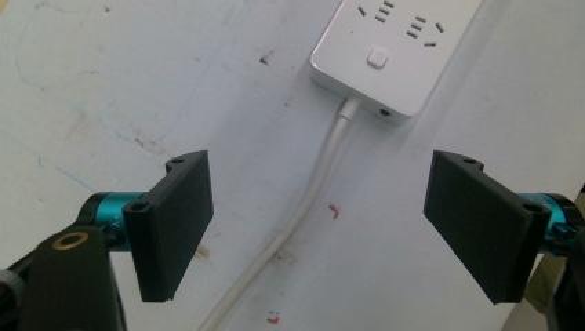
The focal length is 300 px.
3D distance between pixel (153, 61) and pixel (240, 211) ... 15 cm
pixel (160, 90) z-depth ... 26 cm
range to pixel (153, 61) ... 26 cm
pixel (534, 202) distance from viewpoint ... 7 cm
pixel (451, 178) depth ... 10 cm
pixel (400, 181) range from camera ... 23 cm
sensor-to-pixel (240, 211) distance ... 24 cm
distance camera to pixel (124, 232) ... 8 cm
